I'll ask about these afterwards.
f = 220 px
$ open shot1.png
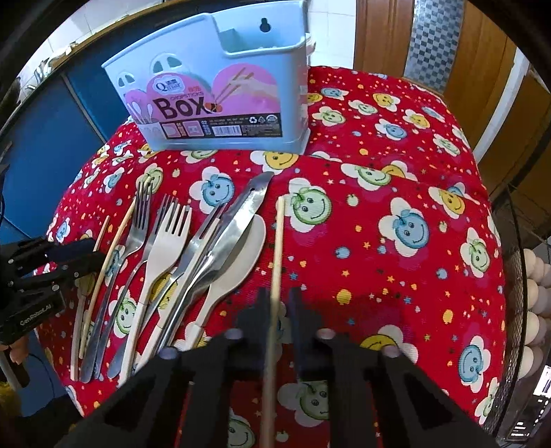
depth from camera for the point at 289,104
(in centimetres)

Approximately 14.3cm.

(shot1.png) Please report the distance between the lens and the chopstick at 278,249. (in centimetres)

Approximately 13.5cm.

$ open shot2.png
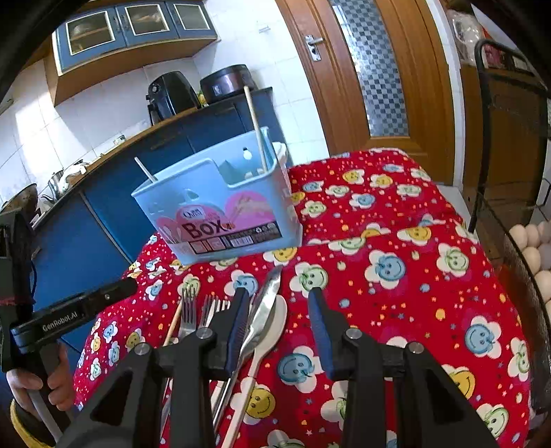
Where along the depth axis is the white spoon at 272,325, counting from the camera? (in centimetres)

Approximately 17.1cm.

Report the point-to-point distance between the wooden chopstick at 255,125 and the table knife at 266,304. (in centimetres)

Approximately 18.6cm.

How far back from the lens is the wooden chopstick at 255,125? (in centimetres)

Approximately 21.9cm.

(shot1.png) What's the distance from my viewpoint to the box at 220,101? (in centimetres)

Approximately 14.3cm.

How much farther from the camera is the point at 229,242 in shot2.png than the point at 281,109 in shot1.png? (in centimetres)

10.7cm.

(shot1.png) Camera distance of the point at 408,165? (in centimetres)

Approximately 16.8cm.

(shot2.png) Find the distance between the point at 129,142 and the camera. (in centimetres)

Approximately 54.4cm.

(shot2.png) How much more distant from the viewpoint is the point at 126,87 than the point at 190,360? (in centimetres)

Approximately 79.7cm.

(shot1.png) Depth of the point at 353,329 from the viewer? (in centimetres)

Approximately 10.5cm.

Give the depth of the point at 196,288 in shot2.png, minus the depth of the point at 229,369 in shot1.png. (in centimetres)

17.7cm.

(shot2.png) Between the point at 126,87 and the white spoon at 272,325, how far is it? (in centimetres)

Approximately 146.2cm.

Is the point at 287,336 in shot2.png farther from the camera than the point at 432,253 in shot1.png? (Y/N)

Y.

